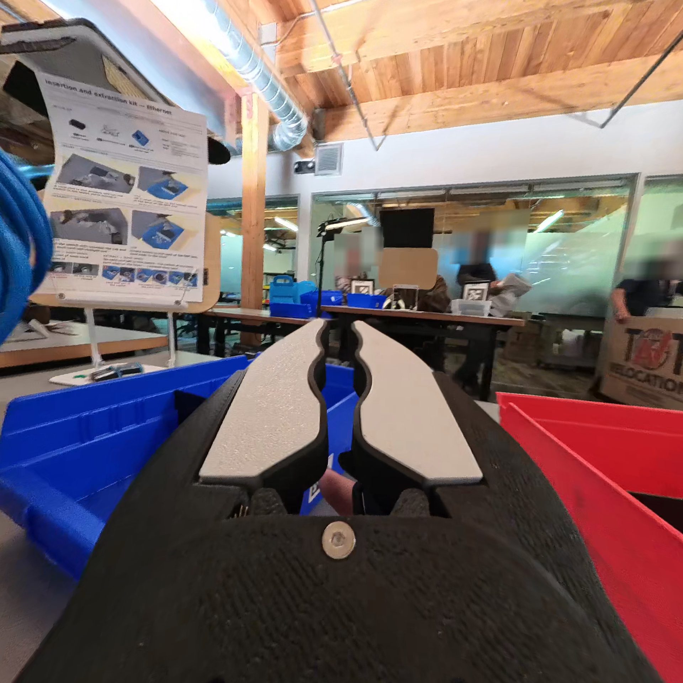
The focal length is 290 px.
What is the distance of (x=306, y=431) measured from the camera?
75 mm

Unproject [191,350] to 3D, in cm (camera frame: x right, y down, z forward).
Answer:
(-183.4, 11.1, 349.6)

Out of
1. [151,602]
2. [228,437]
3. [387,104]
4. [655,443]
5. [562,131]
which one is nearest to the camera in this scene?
[151,602]

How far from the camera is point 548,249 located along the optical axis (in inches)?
133.48

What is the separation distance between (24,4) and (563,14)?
459.9 cm

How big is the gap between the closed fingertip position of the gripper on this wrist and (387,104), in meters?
4.577

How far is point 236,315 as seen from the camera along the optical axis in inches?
83.09

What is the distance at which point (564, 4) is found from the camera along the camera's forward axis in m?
2.016

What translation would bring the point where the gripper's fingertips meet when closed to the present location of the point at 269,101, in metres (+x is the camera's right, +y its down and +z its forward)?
(-0.650, -2.147, 2.429)

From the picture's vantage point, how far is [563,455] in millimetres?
207

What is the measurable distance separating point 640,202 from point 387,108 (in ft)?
10.020

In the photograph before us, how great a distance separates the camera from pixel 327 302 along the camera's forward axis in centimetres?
229.0

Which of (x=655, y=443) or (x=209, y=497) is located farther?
(x=655, y=443)

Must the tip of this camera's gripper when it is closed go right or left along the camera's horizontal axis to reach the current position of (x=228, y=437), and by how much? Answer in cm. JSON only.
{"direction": "left", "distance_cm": 2.8}

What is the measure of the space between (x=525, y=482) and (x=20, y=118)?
6.893 meters

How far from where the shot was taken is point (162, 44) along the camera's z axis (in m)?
2.250

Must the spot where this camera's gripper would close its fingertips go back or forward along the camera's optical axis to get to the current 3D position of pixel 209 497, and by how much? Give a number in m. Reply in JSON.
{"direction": "back", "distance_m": 0.084}

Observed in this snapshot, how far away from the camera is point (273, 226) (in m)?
4.979

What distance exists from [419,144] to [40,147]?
6.041 metres

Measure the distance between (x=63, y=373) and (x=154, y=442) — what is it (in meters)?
0.485

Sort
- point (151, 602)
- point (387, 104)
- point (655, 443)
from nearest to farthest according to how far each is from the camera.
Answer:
point (151, 602), point (655, 443), point (387, 104)

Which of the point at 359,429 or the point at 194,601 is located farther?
the point at 359,429

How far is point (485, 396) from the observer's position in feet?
6.345

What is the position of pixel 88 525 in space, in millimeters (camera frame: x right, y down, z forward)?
(-151, 110, 171)

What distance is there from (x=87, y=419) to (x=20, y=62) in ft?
2.500

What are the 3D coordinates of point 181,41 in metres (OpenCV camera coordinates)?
(-1.314, -2.461, 2.350)

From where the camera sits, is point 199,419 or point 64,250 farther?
point 64,250
